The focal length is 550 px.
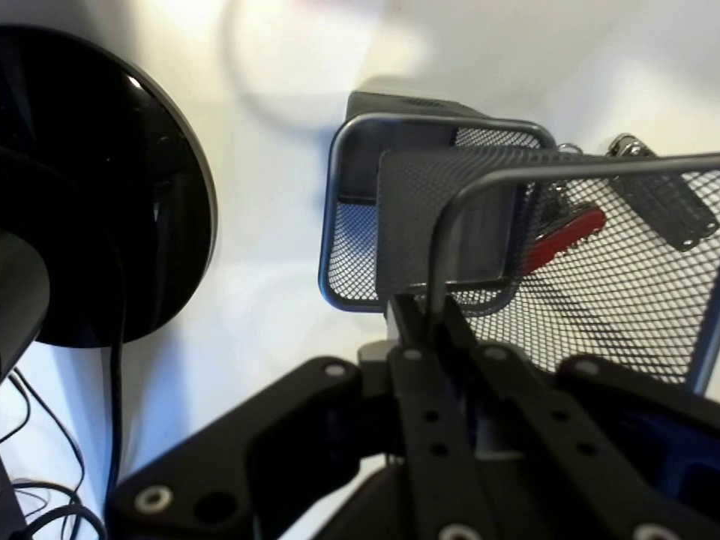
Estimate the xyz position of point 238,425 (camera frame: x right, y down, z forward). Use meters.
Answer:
(-0.023, 0.029, 0.100)

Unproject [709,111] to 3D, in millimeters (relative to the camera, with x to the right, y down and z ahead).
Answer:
(218, -99, 362)

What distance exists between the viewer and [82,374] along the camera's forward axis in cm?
40.6

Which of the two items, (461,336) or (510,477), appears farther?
(461,336)

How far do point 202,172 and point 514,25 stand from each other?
200 mm

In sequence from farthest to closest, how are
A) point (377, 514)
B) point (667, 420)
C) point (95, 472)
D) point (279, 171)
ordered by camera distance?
point (95, 472) → point (279, 171) → point (667, 420) → point (377, 514)

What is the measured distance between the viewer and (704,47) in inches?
13.46

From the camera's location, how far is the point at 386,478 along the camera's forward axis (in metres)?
0.092

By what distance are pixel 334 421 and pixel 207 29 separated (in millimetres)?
262

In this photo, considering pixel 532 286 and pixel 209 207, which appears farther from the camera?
pixel 532 286

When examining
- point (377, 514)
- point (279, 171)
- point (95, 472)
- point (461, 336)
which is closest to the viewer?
point (377, 514)

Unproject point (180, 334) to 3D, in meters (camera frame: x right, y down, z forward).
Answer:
(-0.134, 0.048, 0.401)

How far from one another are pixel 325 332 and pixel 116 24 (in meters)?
0.244

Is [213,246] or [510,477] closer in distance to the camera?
[510,477]

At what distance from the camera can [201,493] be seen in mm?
85

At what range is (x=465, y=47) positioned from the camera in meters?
0.326

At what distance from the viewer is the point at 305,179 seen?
353 mm

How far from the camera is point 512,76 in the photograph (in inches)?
13.27

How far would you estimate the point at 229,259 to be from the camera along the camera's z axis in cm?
37.5

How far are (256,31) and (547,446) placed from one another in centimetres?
28.4

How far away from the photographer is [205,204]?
0.335m

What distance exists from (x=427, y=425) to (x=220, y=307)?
0.318 meters

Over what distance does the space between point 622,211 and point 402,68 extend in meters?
0.178
